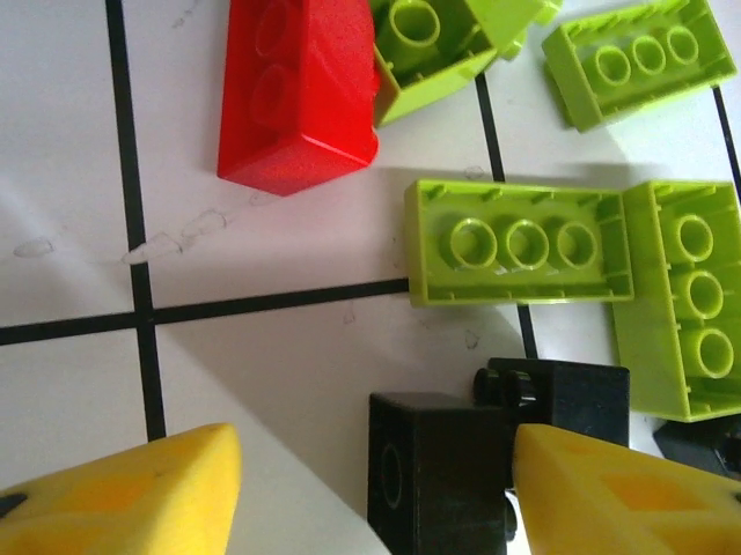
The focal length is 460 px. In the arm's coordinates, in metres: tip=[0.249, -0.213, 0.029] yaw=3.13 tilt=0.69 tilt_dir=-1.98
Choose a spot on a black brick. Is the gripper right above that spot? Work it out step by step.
Black brick: at (431, 463)
Going straight down, the gripper lands at: (371, 444)
Offset right in the picture ≈ 0.008 m
Offset up in the picture ≈ -0.002 m
Picture right, in the arm's axes = (cos(yaw), sin(yaw)) = (cos(3.13), sin(3.13)) = (-1.000, 0.012)
Picture up, in the arm's axes = (-sin(yaw), cos(yaw)) = (-0.012, -1.000)
Move = offset right × picture right + offset up × picture up = 0.008 × (-1.000, 0.012) + (-0.002) × (-0.012, -1.000) = (-0.008, 0.002) m
Goal = tip + move = (0.249, -0.213) + (-0.008, 0.002) = (0.241, -0.211) m
Length of the move = √((-0.008)² + 0.002²) = 0.008 m
Lined up (within 0.02 m)? 0.008 < 0.02, so yes
